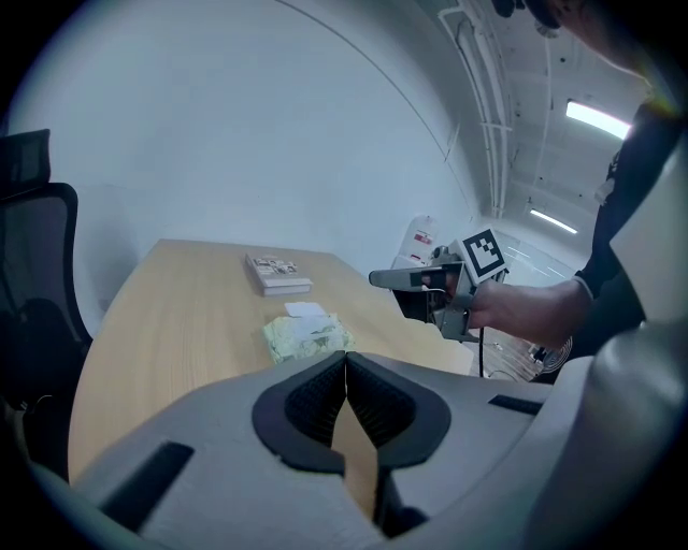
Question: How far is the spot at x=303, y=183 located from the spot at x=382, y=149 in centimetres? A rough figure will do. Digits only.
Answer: 69

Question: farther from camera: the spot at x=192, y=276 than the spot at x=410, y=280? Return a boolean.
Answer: True

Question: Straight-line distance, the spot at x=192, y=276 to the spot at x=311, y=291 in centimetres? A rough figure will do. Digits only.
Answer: 39

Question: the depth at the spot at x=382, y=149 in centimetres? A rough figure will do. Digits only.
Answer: 103

